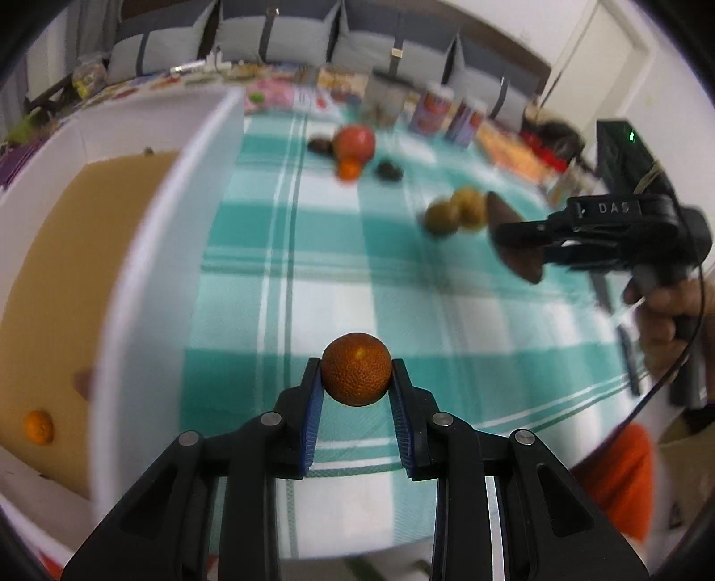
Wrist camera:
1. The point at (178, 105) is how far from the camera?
0.252 m
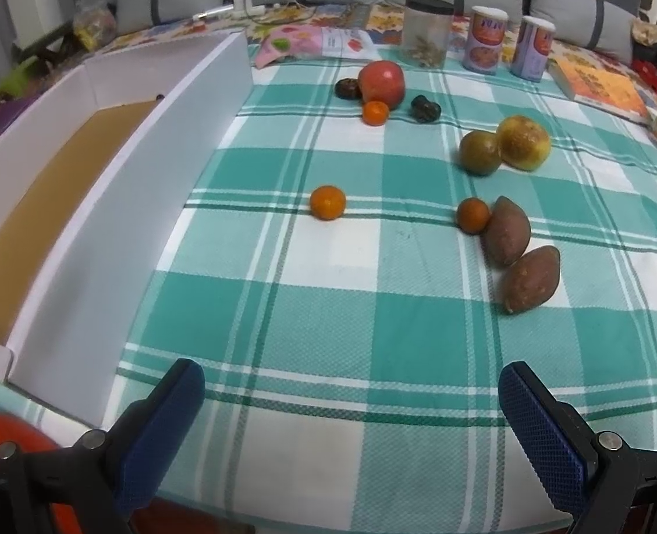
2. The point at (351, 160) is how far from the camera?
0.370 m
